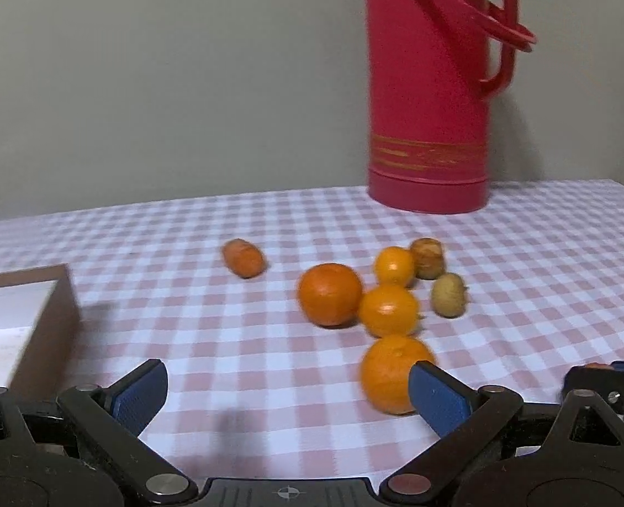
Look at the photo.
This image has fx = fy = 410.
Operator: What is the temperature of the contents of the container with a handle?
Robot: Cannot be determined from the photo.
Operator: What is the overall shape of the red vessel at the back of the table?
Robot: The red vessel is roughly cylindrical.
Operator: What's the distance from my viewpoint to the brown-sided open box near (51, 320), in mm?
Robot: 205
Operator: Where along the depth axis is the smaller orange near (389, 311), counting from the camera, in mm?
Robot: 231
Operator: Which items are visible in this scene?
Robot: The scene shows several orange and brownish fruits, a red flask with a handle, part of a box with a white interior, a checkered tablecloth and black gripper fingers with blue pads.
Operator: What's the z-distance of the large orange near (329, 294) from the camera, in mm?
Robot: 242
